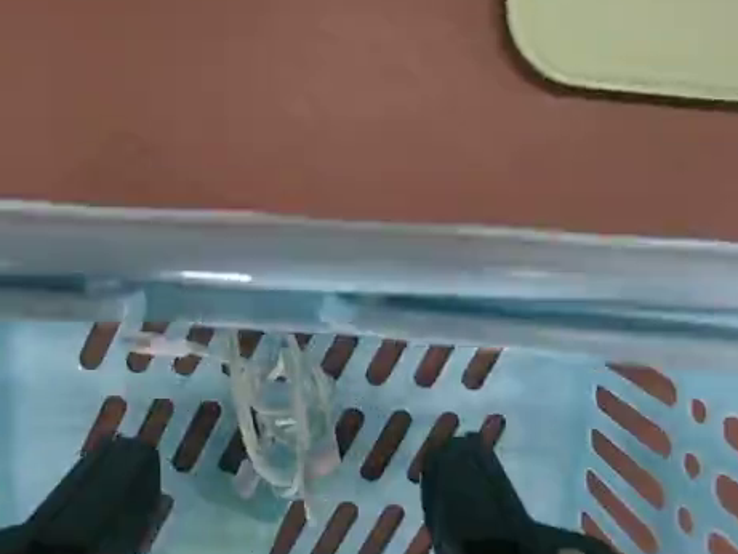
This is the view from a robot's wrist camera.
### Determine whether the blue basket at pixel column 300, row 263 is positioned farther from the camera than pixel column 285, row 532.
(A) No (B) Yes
A

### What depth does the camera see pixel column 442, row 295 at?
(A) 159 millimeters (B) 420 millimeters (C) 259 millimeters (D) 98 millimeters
D

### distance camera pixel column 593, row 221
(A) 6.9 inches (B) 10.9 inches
B

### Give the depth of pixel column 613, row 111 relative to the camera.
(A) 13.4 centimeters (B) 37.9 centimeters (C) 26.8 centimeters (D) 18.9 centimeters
C

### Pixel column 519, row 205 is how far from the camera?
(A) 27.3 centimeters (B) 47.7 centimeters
A

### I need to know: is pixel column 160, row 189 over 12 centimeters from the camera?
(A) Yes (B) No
A

